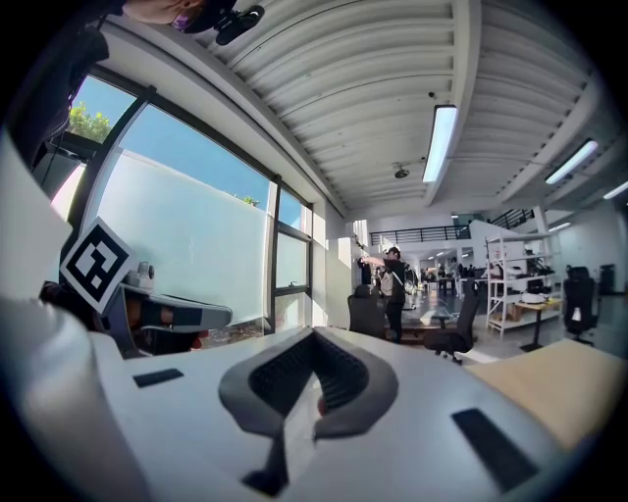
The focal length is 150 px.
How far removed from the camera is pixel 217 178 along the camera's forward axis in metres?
1.158

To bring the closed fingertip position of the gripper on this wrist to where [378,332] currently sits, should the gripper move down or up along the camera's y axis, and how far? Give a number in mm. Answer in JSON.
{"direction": "down", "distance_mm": 892}

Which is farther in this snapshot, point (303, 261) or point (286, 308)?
point (303, 261)

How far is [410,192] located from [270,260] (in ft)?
9.482

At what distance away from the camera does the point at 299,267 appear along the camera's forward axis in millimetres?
2263

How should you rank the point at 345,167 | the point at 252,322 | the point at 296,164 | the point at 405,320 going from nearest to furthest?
the point at 252,322
the point at 296,164
the point at 345,167
the point at 405,320

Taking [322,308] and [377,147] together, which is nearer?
[377,147]

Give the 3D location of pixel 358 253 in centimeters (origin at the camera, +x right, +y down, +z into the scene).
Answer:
(79.9, -2.4, 262.3)

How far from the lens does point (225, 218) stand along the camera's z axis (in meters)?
1.239

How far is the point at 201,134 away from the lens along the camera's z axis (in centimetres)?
93.7

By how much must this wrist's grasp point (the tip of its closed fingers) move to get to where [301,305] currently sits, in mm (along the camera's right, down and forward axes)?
(-204, 779, 2248)

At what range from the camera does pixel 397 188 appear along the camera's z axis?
8.050ft

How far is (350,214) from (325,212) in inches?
48.07

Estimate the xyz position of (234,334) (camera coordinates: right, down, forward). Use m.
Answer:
(-0.800, 0.797, 1.263)

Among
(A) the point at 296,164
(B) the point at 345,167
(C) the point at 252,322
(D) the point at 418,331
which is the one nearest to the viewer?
(C) the point at 252,322

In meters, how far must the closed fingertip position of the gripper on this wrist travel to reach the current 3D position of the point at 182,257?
1.260

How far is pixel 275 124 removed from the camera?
3.882 ft

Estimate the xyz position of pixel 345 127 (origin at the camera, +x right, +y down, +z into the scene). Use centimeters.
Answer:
(34.9, -141.8, 133.6)

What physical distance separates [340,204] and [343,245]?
1.139 meters

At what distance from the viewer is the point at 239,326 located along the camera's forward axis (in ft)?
4.372

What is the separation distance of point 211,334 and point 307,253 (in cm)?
176.1

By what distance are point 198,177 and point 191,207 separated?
286mm

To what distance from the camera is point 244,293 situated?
1.396m

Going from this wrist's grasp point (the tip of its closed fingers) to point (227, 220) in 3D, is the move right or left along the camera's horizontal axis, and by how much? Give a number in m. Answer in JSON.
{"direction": "left", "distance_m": 0.814}

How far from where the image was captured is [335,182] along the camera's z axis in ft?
7.985

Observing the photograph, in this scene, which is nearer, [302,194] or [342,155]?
[342,155]

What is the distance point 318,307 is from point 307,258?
81.6 cm
